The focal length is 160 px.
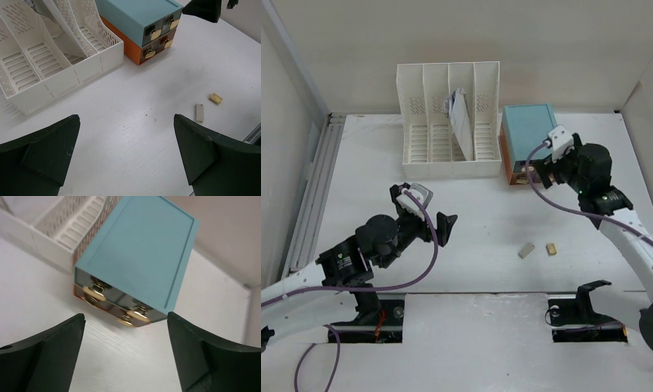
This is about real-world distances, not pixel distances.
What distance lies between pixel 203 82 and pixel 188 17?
1.162ft

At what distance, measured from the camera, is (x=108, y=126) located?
0.42 m

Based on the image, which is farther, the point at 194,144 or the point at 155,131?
the point at 155,131

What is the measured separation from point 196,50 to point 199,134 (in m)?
0.57

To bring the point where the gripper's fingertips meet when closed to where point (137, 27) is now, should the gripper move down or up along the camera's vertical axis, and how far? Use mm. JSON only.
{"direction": "up", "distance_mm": 208}

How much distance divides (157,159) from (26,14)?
0.56m

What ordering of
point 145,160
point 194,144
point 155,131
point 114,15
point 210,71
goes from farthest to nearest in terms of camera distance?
point 210,71, point 114,15, point 155,131, point 145,160, point 194,144

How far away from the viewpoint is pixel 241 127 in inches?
17.20

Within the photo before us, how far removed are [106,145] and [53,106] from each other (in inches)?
7.24

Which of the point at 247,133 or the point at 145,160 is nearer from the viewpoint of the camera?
the point at 145,160

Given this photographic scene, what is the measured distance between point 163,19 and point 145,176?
0.41 m

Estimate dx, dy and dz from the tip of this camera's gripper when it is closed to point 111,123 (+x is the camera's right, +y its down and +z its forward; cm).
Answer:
(-4.6, 4.5, 27.4)

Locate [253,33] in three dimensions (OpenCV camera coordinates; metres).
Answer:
(0.489, -0.268, 0.631)

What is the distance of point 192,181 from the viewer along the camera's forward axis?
0.11m

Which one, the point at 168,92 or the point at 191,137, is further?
the point at 168,92

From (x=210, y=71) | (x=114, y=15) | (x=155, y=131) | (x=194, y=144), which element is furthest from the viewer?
(x=210, y=71)

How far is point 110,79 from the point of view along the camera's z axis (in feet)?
1.63

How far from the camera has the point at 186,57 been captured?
562 mm

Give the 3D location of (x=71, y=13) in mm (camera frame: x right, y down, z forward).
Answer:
(-163, -236, 431)

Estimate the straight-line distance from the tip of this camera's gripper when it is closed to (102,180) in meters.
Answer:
0.27

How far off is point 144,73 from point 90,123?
0.23 meters

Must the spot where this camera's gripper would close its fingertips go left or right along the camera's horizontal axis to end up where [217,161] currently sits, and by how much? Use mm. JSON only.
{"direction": "right", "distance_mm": 47}

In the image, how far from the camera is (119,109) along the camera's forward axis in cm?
44.6

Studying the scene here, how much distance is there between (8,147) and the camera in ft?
0.24

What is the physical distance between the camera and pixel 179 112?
1.482 ft

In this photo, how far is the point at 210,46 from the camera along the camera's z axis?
0.60 meters

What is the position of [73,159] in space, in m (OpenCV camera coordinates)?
(-0.137, 0.140, 0.373)
